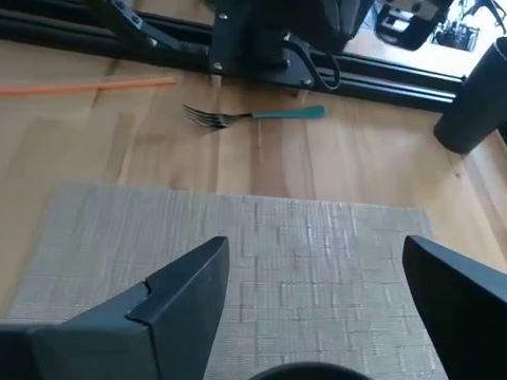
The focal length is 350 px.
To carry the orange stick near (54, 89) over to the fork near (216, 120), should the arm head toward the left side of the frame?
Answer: no
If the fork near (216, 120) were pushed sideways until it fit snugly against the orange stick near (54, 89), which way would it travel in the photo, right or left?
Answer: left
